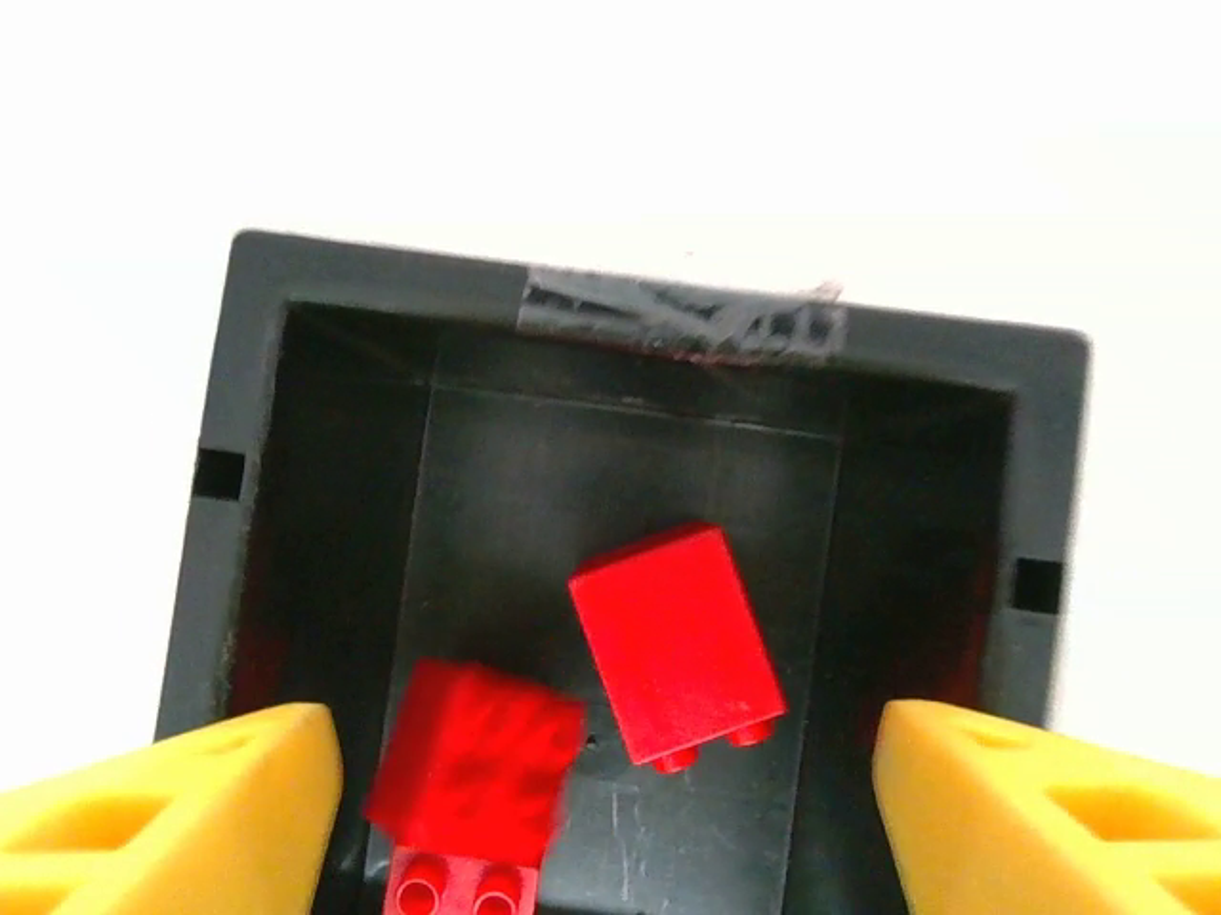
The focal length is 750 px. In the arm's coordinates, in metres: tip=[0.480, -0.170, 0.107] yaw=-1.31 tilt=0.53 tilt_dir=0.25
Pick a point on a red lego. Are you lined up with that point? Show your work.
Red lego: pixel (680, 656)
Where the gripper would land: (603, 662)
Gap right in the image ≈ 0.015 m
Gap up in the image ≈ 0.001 m
Image right, in the arm's axes = (cos(yaw), sin(yaw)) = (cos(-1.31), sin(-1.31)) = (0.258, -0.966)
Image up, in the arm's axes = (-sin(yaw), cos(yaw)) = (0.966, 0.258)
Move = gap right * image right + gap up * image up = 0.015 * (0.258, -0.966) + 0.001 * (0.966, 0.258) = (0.005, -0.014) m
Goal = tip + move = (0.480, -0.170) + (0.005, -0.014) = (0.485, -0.184) m
Length of the move = sqrt(0.005^2 + (-0.014)^2) = 0.015 m
Lined up (within 0.02 m)? 0.015 < 0.02, so yes
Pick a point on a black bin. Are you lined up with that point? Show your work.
Black bin: pixel (434, 429)
Where the gripper would land: (603, 662)
Gap right in the image ≈ -0.040 m
Gap up in the image ≈ 0.049 m
Image right, in the arm's axes = (cos(yaw), sin(yaw)) = (cos(-1.31), sin(-1.31)) = (0.258, -0.966)
Image up, in the arm's axes = (-sin(yaw), cos(yaw)) = (0.966, 0.258)
Move = gap right * image right + gap up * image up = -0.040 * (0.258, -0.966) + 0.049 * (0.966, 0.258) = (0.037, 0.051) m
Goal = tip + move = (0.480, -0.170) + (0.037, 0.051) = (0.517, -0.119) m
Length of the move = sqrt(0.037^2 + 0.051^2) = 0.063 m
Lined up (within 0.02 m)? 0.063 >= 0.02, so no
